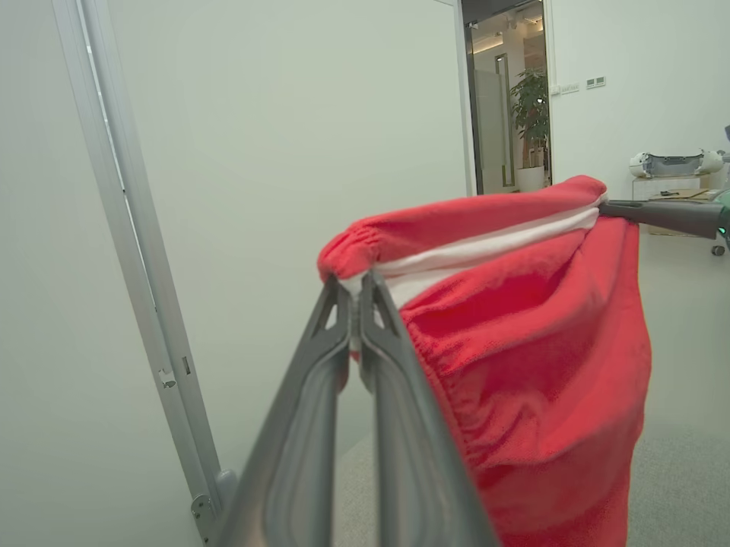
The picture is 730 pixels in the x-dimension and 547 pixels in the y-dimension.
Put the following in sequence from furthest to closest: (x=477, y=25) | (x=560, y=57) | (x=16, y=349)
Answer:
(x=477, y=25), (x=560, y=57), (x=16, y=349)

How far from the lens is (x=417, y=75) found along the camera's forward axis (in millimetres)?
1048

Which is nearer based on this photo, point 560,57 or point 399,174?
point 399,174

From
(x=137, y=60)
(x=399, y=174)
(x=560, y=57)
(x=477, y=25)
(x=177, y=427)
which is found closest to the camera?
(x=137, y=60)

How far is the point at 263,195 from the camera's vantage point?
2.451ft

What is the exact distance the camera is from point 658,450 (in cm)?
53.2

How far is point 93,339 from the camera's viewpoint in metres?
0.550

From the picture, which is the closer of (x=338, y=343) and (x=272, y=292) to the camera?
(x=338, y=343)

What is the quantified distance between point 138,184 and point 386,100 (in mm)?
658

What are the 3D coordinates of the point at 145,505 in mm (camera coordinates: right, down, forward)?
(-381, 406, 623)

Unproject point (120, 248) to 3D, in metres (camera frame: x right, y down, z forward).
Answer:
(-0.391, -0.039, 0.568)

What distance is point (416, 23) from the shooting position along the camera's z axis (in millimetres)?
1025

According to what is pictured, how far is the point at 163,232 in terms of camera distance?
2.030ft

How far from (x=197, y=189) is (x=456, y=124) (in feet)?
2.872

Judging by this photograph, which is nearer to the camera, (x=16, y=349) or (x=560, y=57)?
(x=16, y=349)

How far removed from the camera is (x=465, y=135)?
120.9 centimetres

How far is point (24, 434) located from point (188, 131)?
1.749 ft

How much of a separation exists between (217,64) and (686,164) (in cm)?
386.9

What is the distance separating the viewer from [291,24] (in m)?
0.753

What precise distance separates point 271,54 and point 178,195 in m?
0.352

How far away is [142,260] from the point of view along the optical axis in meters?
0.594

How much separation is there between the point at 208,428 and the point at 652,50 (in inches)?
167.00

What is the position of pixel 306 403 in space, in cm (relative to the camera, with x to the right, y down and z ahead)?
(-1.0, 2.3, 6.7)
